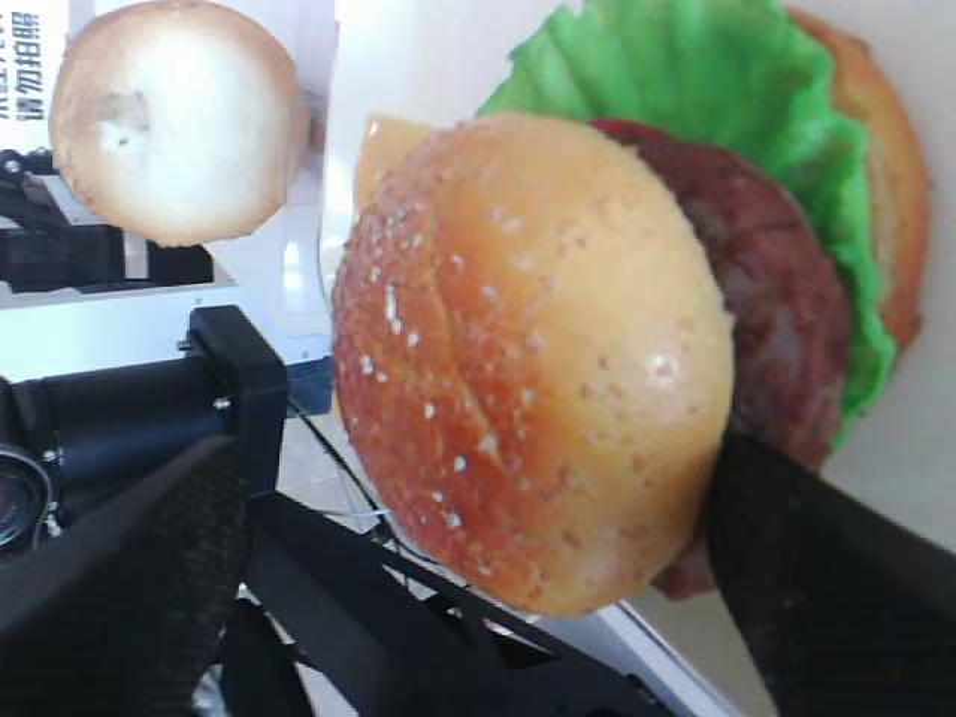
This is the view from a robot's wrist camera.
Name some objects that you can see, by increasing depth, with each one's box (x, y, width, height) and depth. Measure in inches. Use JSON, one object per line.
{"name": "brown meat patty", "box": [595, 121, 258, 348], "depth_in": 4.8}
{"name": "green lettuce leaf", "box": [479, 0, 417, 435], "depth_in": 5.4}
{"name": "yellow cheese slice", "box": [354, 115, 82, 97], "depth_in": 6.8}
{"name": "white tray", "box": [320, 0, 636, 714], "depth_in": 9.8}

